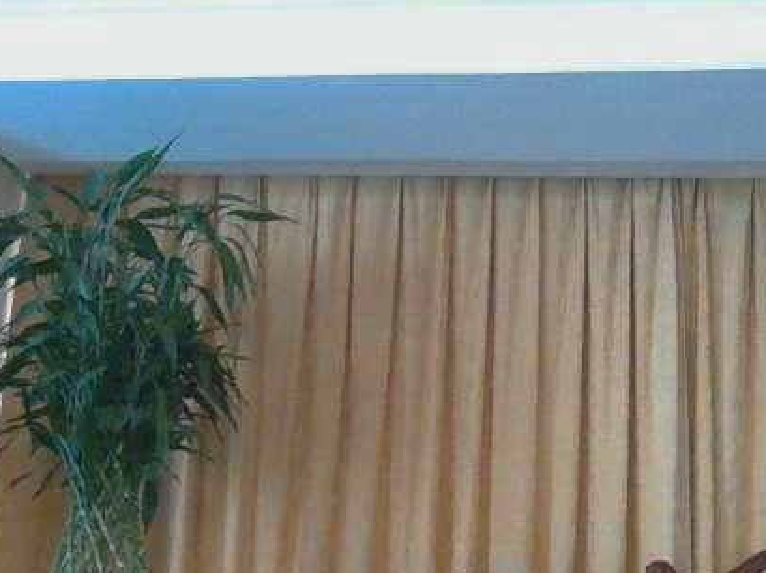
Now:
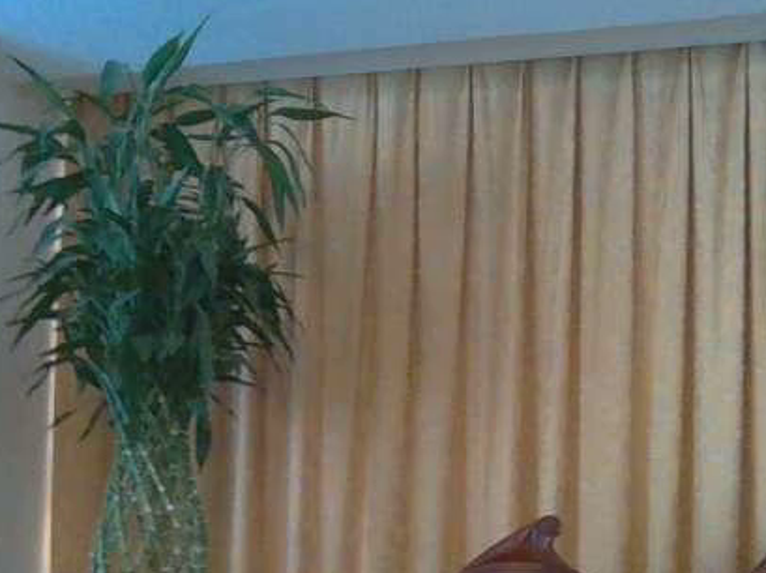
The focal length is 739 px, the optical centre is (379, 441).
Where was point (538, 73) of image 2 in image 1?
[460, 188]
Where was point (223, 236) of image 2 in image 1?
[180, 321]
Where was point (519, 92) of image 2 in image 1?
[443, 203]
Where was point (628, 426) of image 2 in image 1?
[532, 498]
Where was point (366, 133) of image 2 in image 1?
[307, 230]
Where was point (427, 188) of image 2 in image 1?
[361, 280]
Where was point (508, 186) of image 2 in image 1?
[432, 283]
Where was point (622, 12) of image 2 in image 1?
[530, 149]
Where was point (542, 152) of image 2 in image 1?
[461, 256]
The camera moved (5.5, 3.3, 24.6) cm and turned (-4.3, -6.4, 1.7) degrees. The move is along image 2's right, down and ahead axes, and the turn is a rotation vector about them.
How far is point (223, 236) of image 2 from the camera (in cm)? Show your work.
In image 1: (180, 321)
Lens distortion: small
Without the rotation = (180, 321) rotated by (4.3, 6.4, -1.7) degrees = (260, 272)
Disparity in x = 260 − 223 = 37 px
Pixels from centre = 260 − 379 = -119 px
Depth = (focal length × move right − pixels from centre × move ahead) / disparity = (739 × 5.5 − (-119) × 24.6) / 37 = (4064.5 − (-2927.4)) / 37 = 6991.9 / 37 = 189.0 cm
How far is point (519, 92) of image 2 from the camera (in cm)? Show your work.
In image 1: (443, 203)
Lens distortion: small
Without the rotation = (443, 203) rotated by (4.3, 6.4, -1.7) degrees = (522, 133)
Disparity in y = 133 − 92 = 41 px
Pixels from centre = 133 − 441 = -308 px
Depth = (focal length × move down − pixels from centre × move ahead) / disparity = (739 × 3.3 − (-308) × 24.6) / 41 = (2438.7 − (-7576.8)) / 41 = 10015.5 / 41 = 244.3 cm
